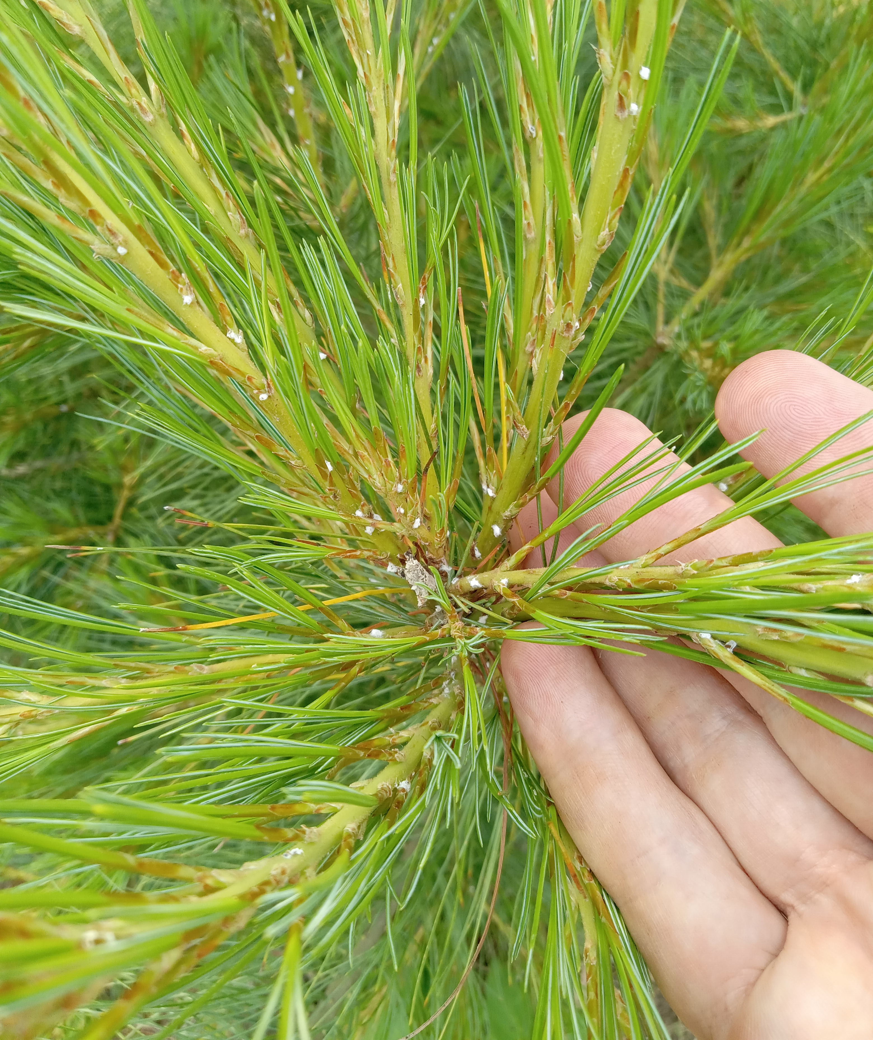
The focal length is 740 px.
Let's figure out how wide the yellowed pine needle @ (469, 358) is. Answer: 0.1 centimeters
